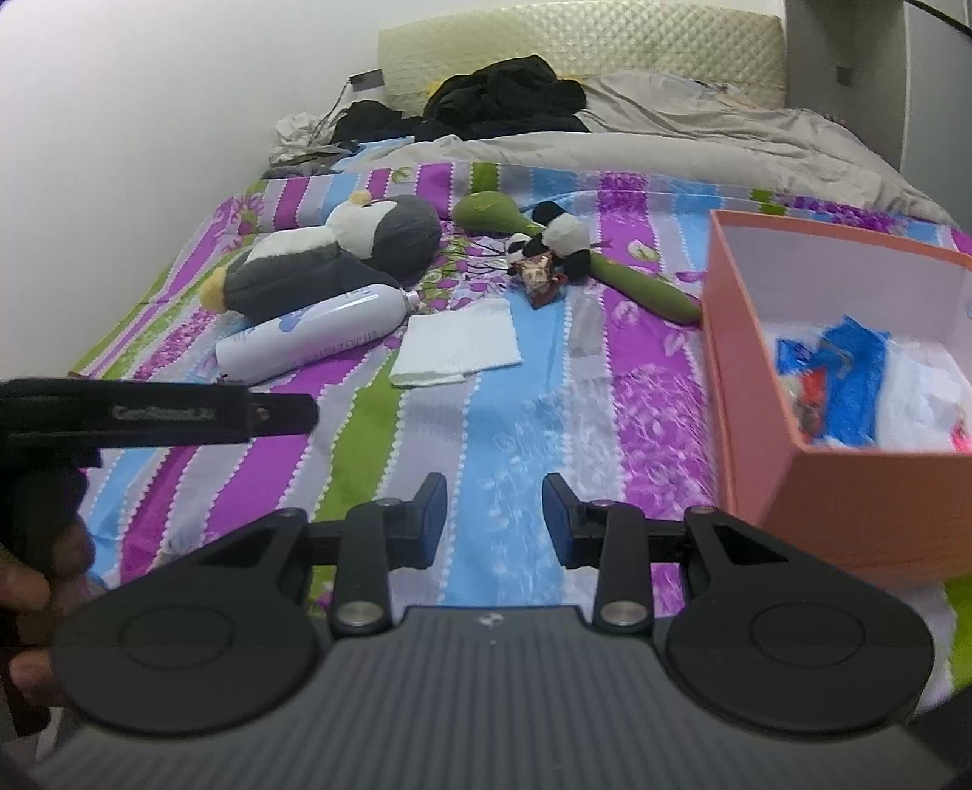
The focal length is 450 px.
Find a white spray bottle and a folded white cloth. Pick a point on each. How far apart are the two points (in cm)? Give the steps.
White spray bottle: pixel (316, 332), depth ≈ 45.4 cm
Folded white cloth: pixel (456, 350), depth ≈ 44.0 cm
Offset in the image plane ≈ 15.3 cm
Depth offset = 45.4 - 44.0 = 1.4 cm
Distance = √(offset in the image plane² + depth offset²) = √(15.3² + 1.4²) = 15.4 cm
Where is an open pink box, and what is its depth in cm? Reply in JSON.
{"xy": [851, 505], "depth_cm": 14.3}
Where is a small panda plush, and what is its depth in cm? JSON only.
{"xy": [556, 237], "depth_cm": 49.6}
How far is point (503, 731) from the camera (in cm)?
4.0
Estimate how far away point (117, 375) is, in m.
0.525
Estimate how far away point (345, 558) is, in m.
0.078
